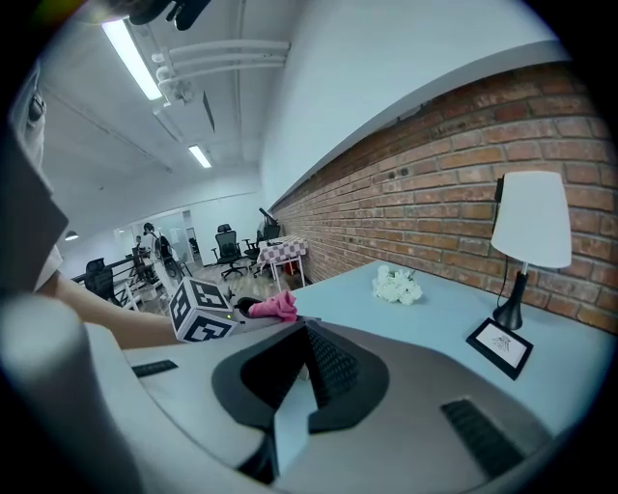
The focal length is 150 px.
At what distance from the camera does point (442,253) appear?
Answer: 0.44 meters.
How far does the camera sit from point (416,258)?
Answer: 0.56 meters.
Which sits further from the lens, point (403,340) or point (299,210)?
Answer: Point (299,210).
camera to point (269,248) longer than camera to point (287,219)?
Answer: No.
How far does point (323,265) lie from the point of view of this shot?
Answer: 1.57 meters.
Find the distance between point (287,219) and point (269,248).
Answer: 1.07 meters.
